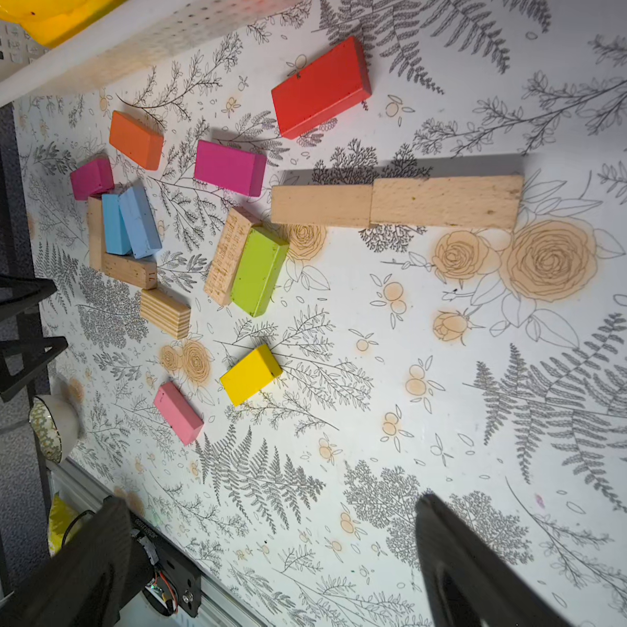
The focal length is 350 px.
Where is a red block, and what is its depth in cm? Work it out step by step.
Pixel: (328, 85)
Edge pixels: (275, 113), (366, 63)
Apparent span = √((366 − 275)² + (113 − 63)²) = 104 px
Actual span ≈ 6.2 cm
Depth = focal length × actual span / apparent span = 350 × 6.2 / 104 = 20.9 cm
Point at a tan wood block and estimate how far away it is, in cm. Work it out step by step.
Pixel: (241, 220)
Edge pixels: (213, 299), (247, 210)
Apparent span = √((247 − 213)² + (299 − 210)²) = 95 px
Actual span ≈ 7.7 cm
Depth = focal length × actual span / apparent span = 350 × 7.7 / 95 = 28.4 cm
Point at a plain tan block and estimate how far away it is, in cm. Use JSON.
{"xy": [453, 201], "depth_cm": 18.8}
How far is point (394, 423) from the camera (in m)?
0.247
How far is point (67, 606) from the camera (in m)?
0.071
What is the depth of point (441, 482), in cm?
23.5
